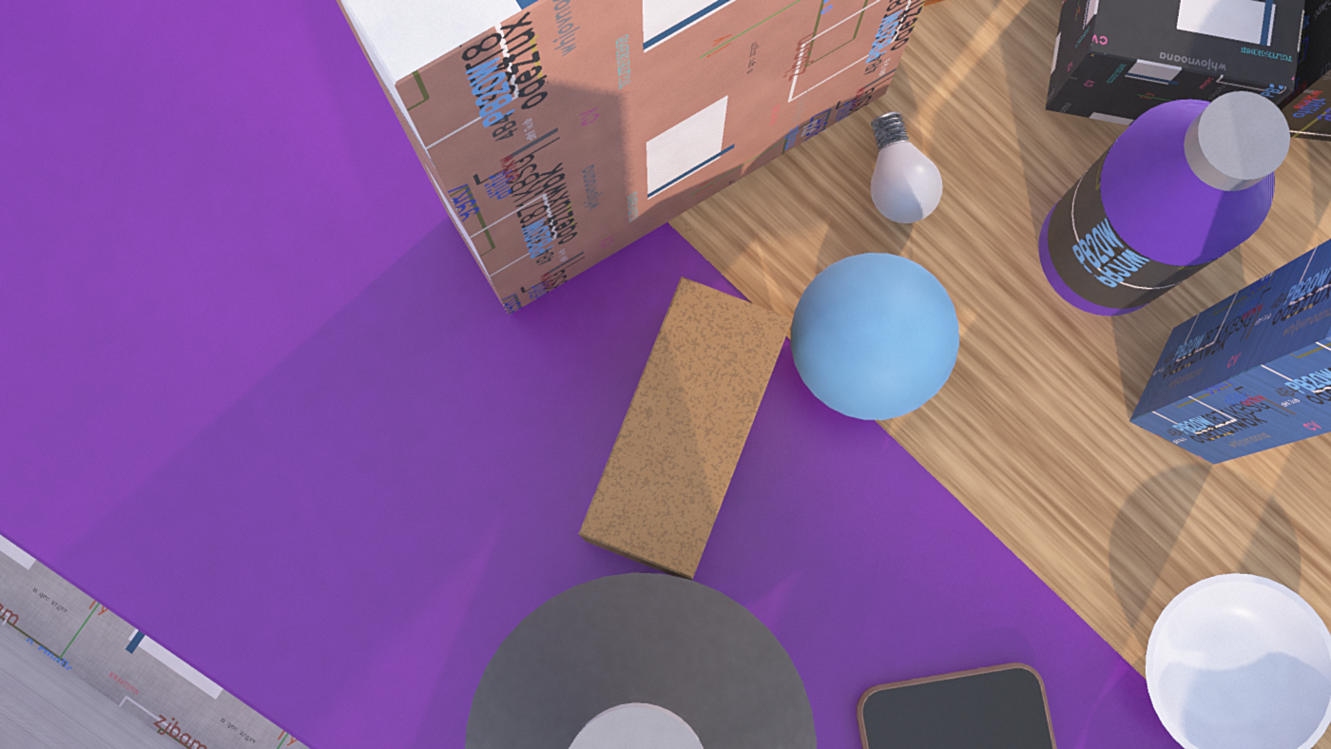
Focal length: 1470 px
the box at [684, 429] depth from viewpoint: 22.0 inches
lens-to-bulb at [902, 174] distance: 23.7 inches
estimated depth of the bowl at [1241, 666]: 23.4 inches
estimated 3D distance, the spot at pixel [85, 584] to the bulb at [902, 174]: 14.8 inches
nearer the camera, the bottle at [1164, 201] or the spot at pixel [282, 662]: the bottle at [1164, 201]
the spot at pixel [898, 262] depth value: 22.4 inches
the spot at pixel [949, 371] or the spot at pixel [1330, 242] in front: the spot at pixel [1330, 242]
